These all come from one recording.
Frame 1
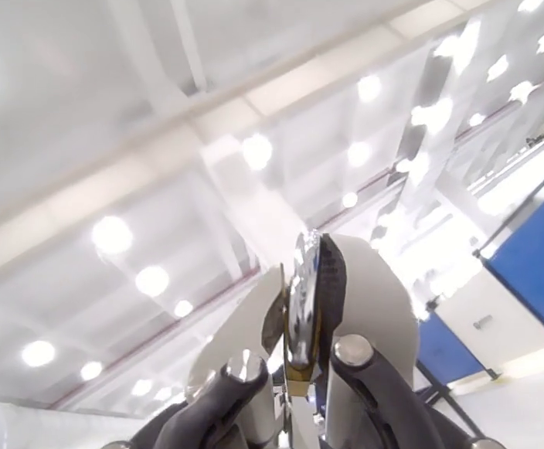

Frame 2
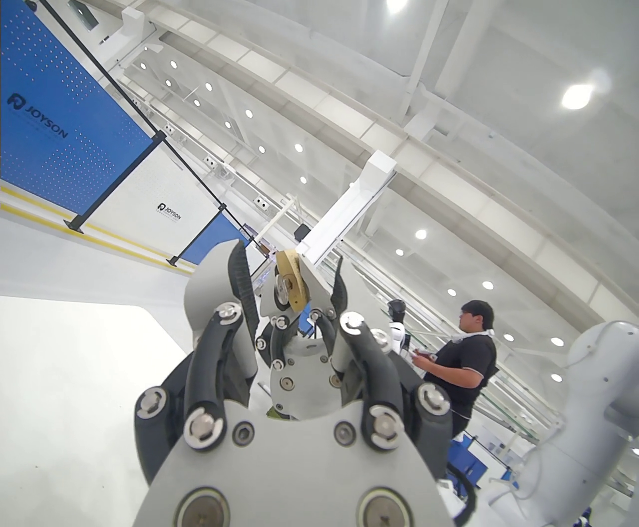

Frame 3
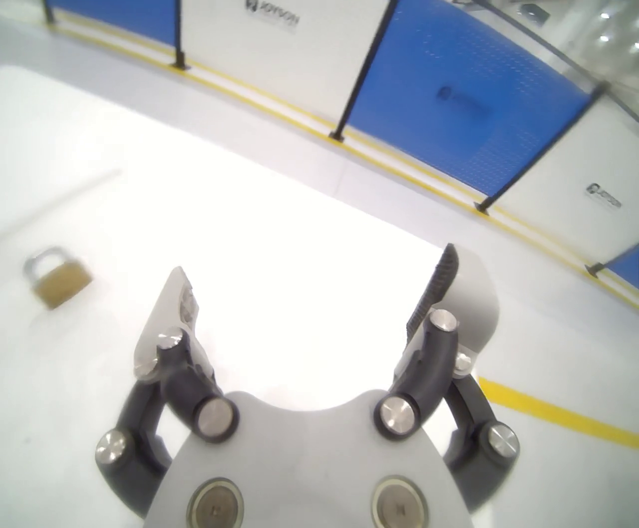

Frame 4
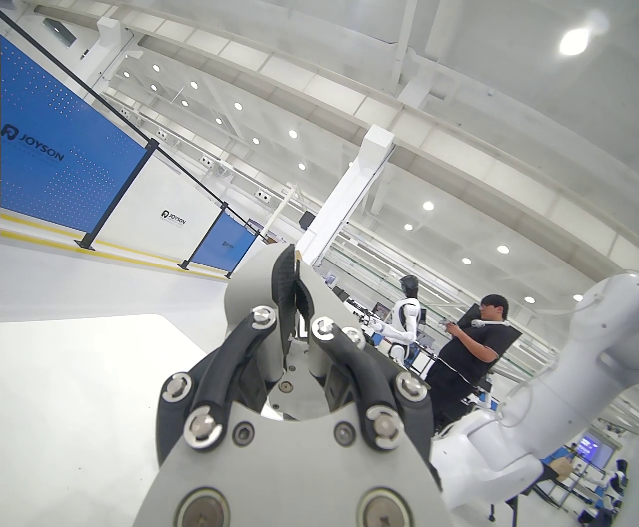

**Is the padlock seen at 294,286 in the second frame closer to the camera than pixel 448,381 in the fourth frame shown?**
Yes.

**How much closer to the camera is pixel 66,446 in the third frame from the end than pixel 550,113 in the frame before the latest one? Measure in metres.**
1.26 m.

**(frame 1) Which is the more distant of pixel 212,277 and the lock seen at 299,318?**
Pixel 212,277.

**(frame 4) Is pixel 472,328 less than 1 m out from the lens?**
No.

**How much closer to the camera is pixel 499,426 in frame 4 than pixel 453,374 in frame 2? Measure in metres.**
0.85 m.

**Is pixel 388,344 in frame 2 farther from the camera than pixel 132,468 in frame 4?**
No.

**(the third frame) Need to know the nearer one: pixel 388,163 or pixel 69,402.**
Pixel 69,402.

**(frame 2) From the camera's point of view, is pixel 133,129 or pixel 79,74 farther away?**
Pixel 133,129.

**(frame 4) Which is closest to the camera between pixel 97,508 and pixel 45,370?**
Pixel 97,508.

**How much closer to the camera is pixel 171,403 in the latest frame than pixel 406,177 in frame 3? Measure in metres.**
1.85 m.

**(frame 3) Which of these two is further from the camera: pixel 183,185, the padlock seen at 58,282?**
Pixel 183,185.

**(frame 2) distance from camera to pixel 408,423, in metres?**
Around 0.08 m.

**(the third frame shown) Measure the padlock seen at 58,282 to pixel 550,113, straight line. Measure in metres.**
Around 2.52 m.

